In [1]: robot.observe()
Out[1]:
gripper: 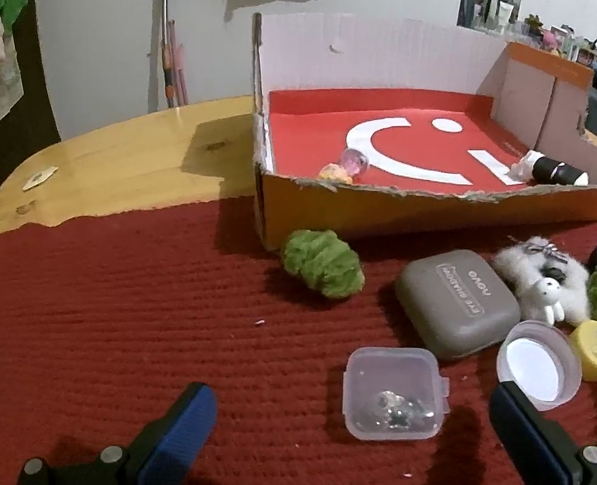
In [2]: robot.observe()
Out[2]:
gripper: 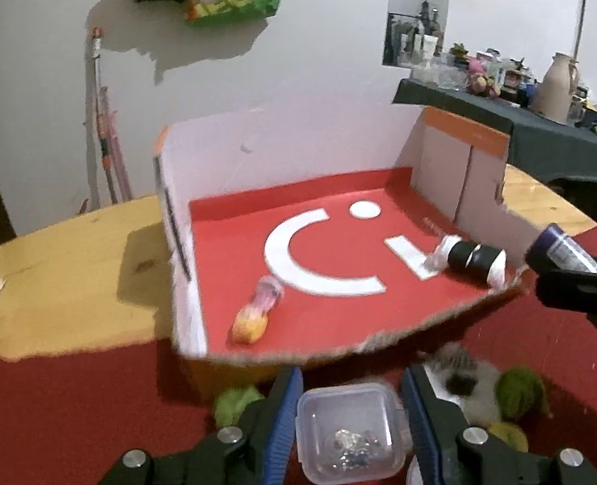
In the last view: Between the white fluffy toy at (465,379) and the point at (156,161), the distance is 9.0 inches.
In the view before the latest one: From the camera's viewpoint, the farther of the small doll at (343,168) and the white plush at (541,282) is the small doll.
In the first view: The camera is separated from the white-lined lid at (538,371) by 4.1 inches.
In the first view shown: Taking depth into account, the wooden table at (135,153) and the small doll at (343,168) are 9.4 inches apart.
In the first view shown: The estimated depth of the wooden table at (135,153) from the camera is 12.3 inches.
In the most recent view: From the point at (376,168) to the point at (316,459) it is 13.0 inches.
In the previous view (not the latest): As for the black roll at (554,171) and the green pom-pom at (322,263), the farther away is the black roll.
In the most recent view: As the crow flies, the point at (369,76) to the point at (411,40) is 11.3 inches.
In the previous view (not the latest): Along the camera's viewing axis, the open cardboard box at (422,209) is 5.7 inches out.
